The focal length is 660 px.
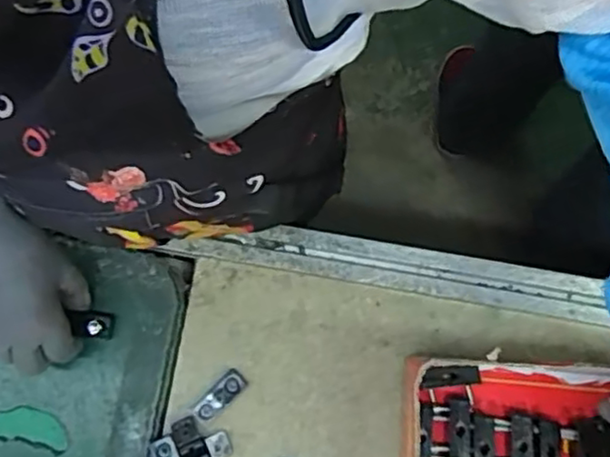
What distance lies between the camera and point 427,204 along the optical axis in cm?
145.6

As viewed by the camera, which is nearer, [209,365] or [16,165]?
[16,165]

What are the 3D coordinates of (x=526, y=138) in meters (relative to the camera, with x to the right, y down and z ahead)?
(0.459, -0.189, 1.391)

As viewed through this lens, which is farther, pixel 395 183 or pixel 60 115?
pixel 395 183

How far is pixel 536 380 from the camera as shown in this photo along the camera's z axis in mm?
574

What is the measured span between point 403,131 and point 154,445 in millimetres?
1067

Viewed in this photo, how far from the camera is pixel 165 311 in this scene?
562mm

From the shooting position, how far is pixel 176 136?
0.29 meters

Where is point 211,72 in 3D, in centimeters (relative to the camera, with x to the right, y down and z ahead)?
(-3.9, -6.5, 26.8)

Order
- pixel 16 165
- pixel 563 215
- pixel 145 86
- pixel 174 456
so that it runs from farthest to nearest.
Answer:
1. pixel 563 215
2. pixel 174 456
3. pixel 16 165
4. pixel 145 86

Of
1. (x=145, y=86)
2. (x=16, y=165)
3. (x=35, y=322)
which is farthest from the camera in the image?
(x=35, y=322)

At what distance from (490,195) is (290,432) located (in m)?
0.98

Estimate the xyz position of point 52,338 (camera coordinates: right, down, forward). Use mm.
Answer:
(-194, 85, 495)

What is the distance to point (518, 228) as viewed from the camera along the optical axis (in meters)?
1.38

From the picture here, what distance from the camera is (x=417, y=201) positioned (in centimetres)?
146.4

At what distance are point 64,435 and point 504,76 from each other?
3.873 ft

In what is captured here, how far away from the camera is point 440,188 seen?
1452 mm

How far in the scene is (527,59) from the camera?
1.39 metres

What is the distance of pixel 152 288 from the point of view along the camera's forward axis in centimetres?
56.5

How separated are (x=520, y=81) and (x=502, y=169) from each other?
188 millimetres

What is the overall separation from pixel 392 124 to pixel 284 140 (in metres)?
1.07

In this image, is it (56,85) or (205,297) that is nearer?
(56,85)

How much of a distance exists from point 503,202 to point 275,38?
1.21 metres
